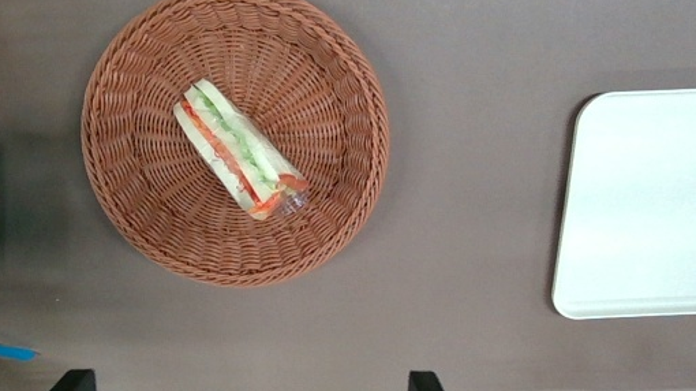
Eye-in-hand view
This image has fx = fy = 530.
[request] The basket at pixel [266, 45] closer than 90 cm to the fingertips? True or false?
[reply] True
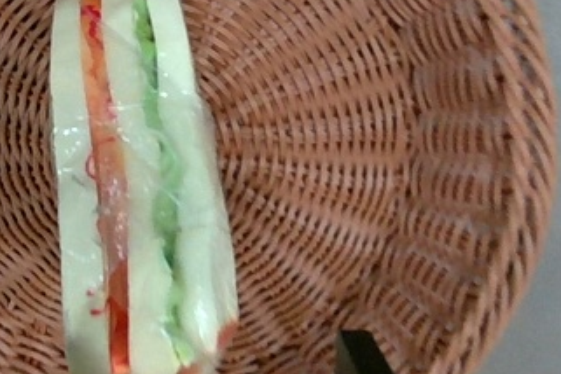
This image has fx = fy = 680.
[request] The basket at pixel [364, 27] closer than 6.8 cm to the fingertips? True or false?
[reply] False
